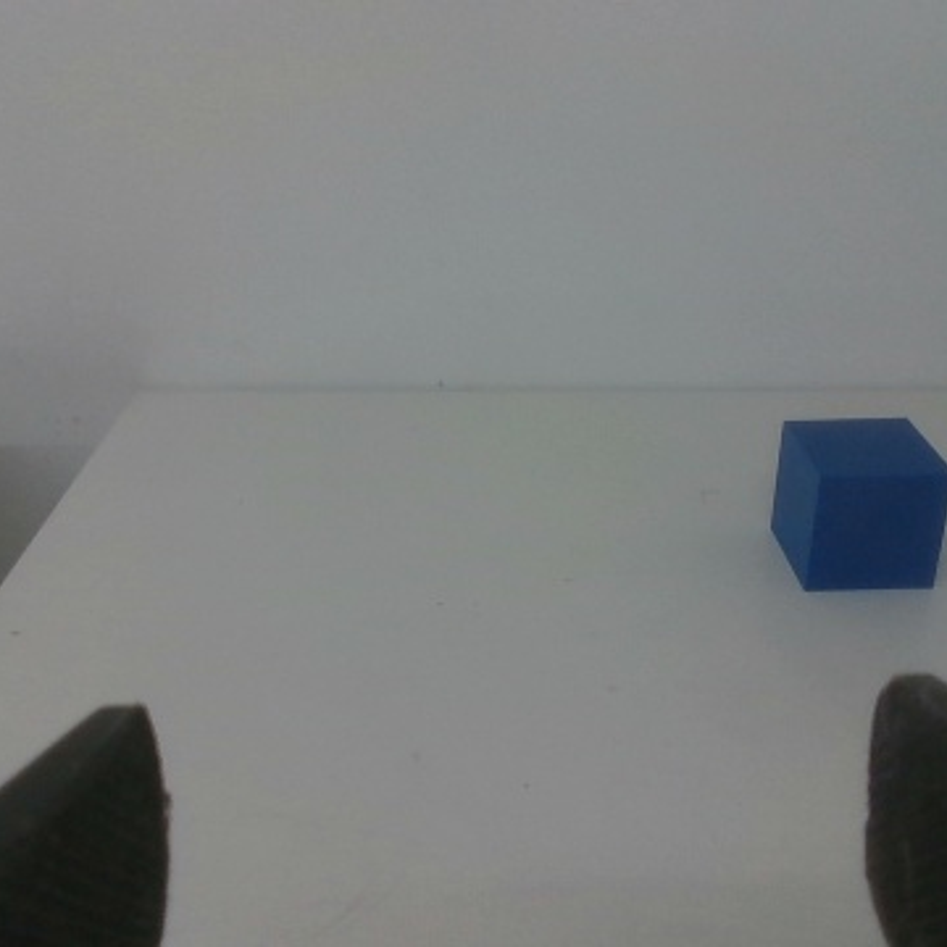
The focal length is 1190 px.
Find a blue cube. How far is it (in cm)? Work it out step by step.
Position in the image: (866, 477)
Edge pixels: (862, 419), (862, 587)
Apparent span = 587 - 419 = 168 px
True span ≈ 6.8 cm
Depth = focal length * true span / apparent span = 1190 * 6.8 / 168 = 48.2 cm
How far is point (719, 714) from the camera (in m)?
0.401
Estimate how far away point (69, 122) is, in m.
0.591
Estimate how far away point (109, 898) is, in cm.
10.3
